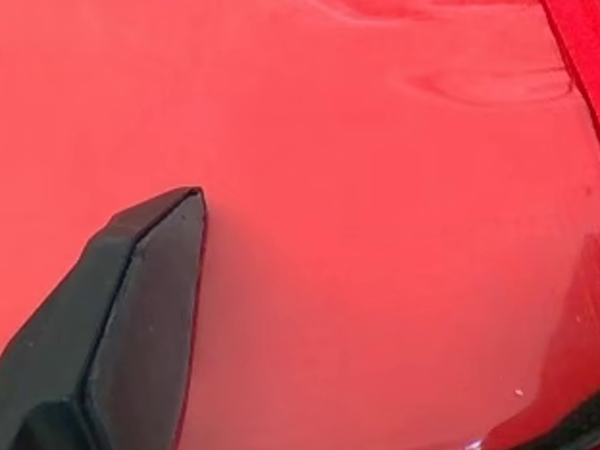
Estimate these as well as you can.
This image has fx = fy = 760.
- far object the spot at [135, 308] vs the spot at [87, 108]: the spot at [87, 108]
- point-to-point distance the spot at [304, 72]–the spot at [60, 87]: 44 millimetres
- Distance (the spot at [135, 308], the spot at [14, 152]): 54 millimetres
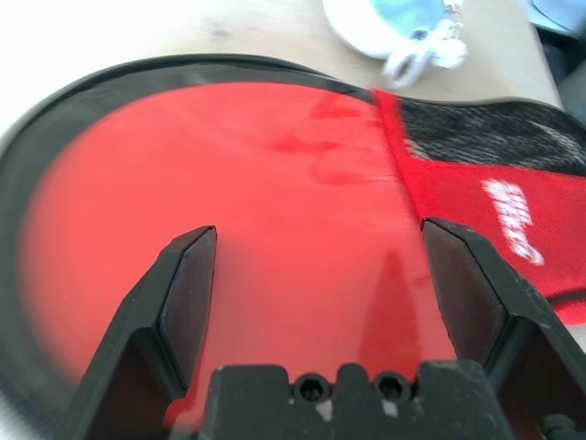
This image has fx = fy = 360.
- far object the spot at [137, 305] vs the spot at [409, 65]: the spot at [409, 65]
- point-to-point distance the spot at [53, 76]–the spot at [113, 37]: 42 millimetres
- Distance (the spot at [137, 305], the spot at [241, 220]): 63 millimetres
